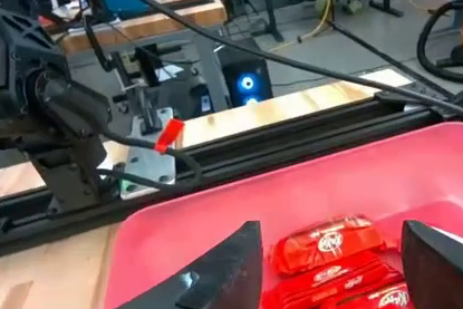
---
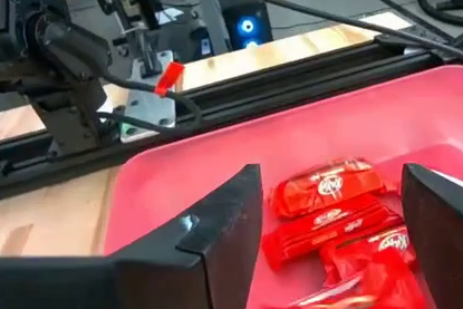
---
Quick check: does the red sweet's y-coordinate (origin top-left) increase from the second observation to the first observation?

yes

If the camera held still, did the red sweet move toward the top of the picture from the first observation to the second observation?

yes

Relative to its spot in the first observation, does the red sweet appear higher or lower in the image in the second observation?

higher

